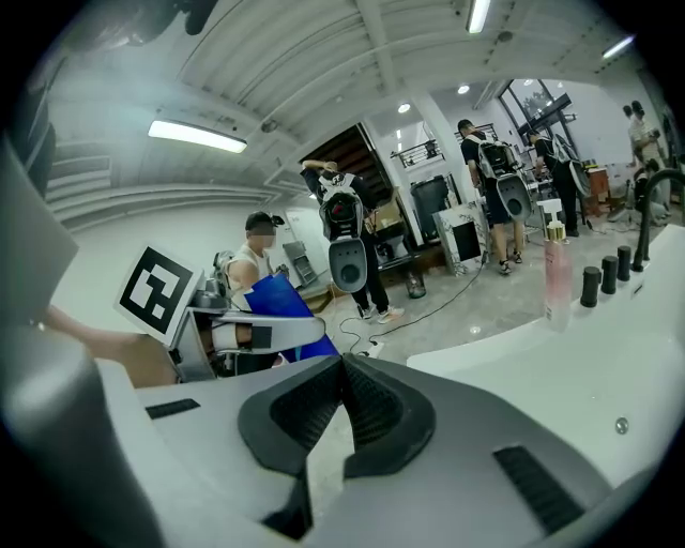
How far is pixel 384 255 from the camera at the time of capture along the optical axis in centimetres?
260.3

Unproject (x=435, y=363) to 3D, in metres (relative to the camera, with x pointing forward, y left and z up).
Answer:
(0.304, -0.203, -0.197)

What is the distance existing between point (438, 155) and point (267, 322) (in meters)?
8.48

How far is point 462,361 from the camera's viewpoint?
0.882 feet

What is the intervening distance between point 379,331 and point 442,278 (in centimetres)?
105.2

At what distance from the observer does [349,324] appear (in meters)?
1.79

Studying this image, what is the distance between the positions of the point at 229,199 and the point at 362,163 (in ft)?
8.66

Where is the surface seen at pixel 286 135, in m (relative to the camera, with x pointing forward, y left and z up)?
(1.833, 0.819, 2.000)

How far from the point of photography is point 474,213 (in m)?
1.43

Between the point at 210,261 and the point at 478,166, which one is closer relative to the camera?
the point at 478,166

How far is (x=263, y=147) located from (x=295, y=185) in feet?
4.19

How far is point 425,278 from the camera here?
6.637ft

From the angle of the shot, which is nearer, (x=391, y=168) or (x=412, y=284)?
(x=412, y=284)

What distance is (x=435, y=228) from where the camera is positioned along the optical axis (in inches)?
85.88

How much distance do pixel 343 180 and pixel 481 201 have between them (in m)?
1.76

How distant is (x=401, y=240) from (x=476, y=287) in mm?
1363

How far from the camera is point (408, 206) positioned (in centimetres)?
220.5

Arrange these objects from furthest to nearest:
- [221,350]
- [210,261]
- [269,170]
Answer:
[269,170] → [210,261] → [221,350]

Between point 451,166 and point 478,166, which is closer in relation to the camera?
point 478,166

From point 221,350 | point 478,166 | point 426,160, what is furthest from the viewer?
point 426,160

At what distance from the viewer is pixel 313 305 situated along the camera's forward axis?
2.64 meters

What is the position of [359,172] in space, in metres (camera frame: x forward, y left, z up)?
(3.130, -0.338, 2.178)

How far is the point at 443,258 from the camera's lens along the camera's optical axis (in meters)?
2.07
